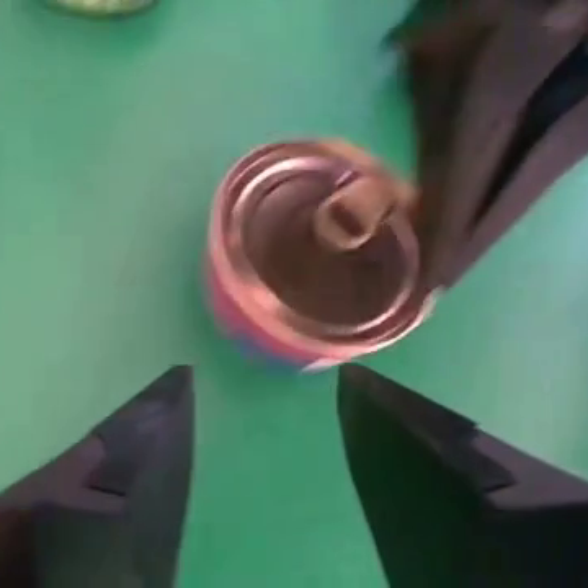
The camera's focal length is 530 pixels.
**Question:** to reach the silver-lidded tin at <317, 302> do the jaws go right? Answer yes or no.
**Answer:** yes

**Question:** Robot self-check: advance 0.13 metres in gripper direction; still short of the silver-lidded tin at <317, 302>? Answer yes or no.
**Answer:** no

